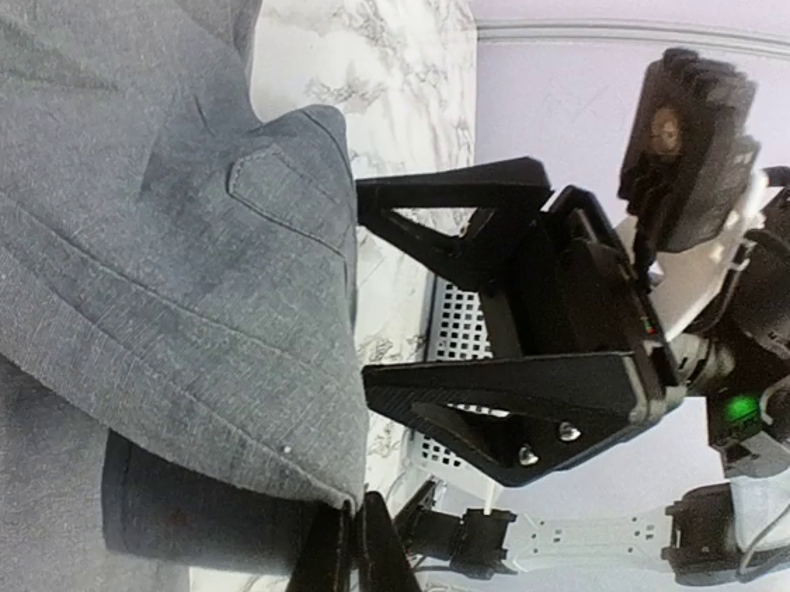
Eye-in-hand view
fingertip-to-grey cloth at (142, 241) distance ... 8.5 centimeters
